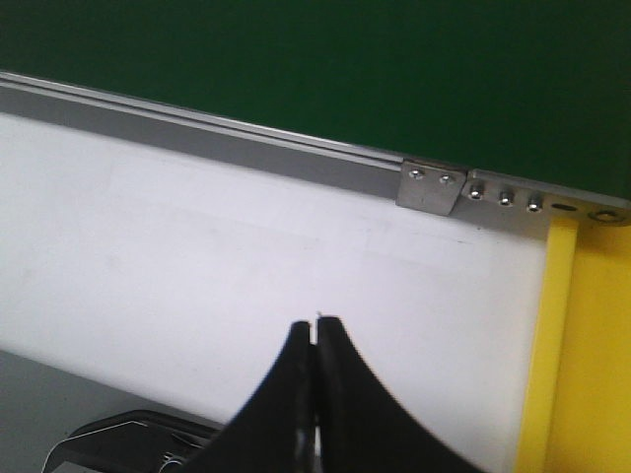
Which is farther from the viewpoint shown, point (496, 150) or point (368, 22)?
point (368, 22)

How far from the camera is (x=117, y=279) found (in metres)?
0.322

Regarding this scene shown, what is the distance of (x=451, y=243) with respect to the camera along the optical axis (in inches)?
11.92

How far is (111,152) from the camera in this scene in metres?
0.351

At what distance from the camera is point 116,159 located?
0.348m

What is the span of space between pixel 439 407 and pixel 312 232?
0.421 ft

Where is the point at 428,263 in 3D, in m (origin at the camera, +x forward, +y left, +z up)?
(0.301, -0.072, -0.024)

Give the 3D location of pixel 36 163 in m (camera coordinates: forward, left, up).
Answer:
(0.356, 0.200, 0.045)

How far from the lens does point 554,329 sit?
0.852ft

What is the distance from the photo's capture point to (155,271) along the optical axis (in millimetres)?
320

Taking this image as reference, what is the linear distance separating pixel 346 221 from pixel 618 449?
195mm

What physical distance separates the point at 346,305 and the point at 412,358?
0.161 ft

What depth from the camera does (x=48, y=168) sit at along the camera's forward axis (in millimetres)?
353

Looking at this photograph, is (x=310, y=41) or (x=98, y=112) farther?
(x=98, y=112)

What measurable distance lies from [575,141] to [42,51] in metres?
0.302

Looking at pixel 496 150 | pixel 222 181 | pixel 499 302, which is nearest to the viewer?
pixel 496 150

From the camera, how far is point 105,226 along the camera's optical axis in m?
0.334

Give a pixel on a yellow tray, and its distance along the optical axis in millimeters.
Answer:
(582, 345), 277 millimeters
